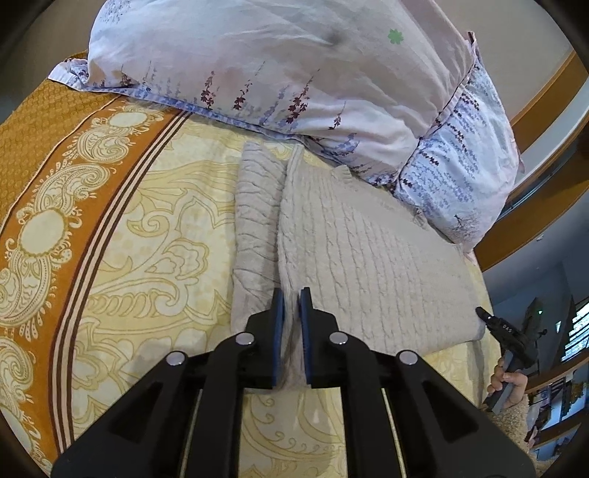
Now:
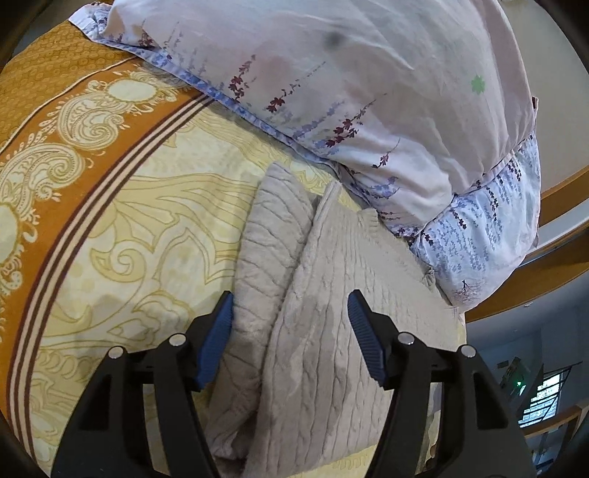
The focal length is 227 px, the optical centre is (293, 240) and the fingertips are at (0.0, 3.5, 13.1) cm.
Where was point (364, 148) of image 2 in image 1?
[318, 116]
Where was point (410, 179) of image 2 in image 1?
[367, 132]
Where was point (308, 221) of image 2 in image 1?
[282, 174]
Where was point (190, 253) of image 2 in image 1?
[199, 212]
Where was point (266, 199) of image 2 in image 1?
[246, 165]
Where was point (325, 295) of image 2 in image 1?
[308, 220]
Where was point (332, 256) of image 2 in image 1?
[307, 195]
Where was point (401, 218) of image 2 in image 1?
[372, 167]
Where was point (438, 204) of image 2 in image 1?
[402, 147]
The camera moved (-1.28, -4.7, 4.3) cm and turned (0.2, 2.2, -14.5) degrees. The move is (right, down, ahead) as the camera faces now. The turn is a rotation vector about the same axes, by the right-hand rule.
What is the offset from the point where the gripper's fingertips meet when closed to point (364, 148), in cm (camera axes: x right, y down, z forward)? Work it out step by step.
Match in image 1: (318, 116)
Lens distortion: large, but it has little effect on this depth
Without the rotation = (318, 116) rotated by (-0.2, -2.2, 14.5) degrees = (339, 127)
Shift in x = 339 − 364 = -25 px
Pixels from centre = 339 − 293 = 46 px
Depth = (focal length × move right − pixels from centre × move ahead) ÷ shift = (227 × (-1.28) − 46 × 4.3) ÷ (-25) = (-290.56 − 197.8) ÷ (-25) = -488.36 ÷ (-25) = 19.5 cm
Right of the camera ≈ 6.7 cm
Down from the camera ≈ -8.8 cm
From the fingertips = (right, down, depth) − fingertips = (6.7, -8.8, 19.5) − (0.0, 3.5, 13.1) = (6.7, -12.3, 6.4) cm
Between the fingers? no
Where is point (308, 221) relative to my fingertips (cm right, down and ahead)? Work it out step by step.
Match in image 1: (282, 174)
Lens distortion: small
Without the rotation = (282, 174) rotated by (-0.2, -2.2, 14.5) degrees = (290, 173)
Shift in y = 173 − 221 = -48 px
Pixels from centre = 173 − 240 = -67 px
Depth = (focal length × move down − pixels from centre × move ahead) ÷ shift = (227 × (-4.7) − (-67) × 4.3) ÷ (-48) = (-1066.9 − (-288.1)) ÷ (-48) = -778.8 ÷ (-48) = 16.2 cm
Right of the camera = (x − centre x) × depth ÷ focal length = (308 − 293) × 16.2 ÷ 227 = 1.1 cm
Down from the camera = (y − centre y) × depth ÷ focal length = (221 − 240) × 16.2 ÷ 227 = -1.4 cm
From the fingertips = (right, down, depth) − fingertips = (1.1, -1.4, 16.2) − (0.0, 3.5, 13.1) = (1.1, -4.9, 3.1) cm
Between the fingers? no
